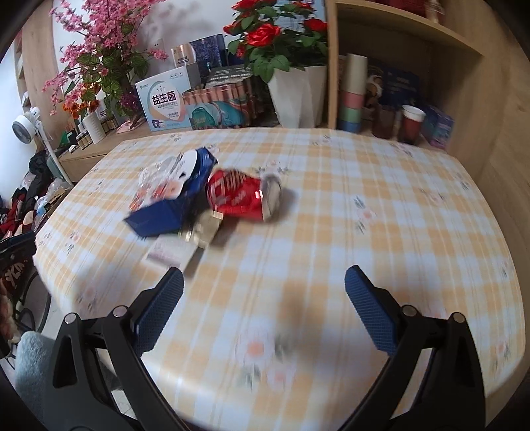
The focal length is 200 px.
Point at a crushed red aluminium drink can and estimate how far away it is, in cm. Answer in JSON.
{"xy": [234, 193], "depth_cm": 28.0}
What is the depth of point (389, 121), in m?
0.459
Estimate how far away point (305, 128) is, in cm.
53.0
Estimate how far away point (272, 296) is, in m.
0.209
